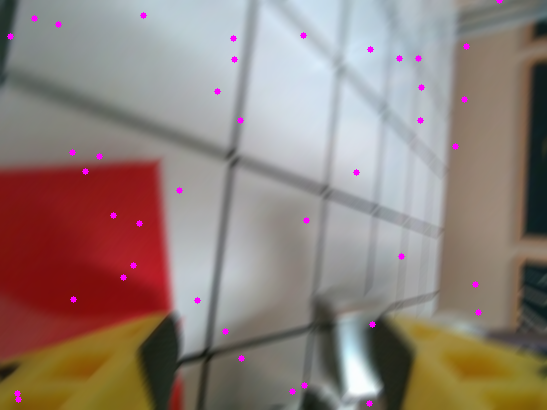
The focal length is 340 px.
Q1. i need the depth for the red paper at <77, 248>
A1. 0.117 m

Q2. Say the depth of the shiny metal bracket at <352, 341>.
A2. 0.137 m

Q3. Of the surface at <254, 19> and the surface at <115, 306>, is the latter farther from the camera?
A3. No

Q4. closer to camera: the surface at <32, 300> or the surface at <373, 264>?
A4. The surface at <32, 300>

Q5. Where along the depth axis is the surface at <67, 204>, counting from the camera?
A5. 0.115 m

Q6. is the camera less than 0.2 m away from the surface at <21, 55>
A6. Yes

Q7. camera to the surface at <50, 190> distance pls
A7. 0.111 m

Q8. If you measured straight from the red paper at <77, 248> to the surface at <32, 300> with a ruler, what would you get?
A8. 0.020 m

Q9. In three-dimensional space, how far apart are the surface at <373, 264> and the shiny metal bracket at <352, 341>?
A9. 0.207 m

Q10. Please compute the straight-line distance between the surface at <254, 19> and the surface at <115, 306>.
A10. 0.160 m

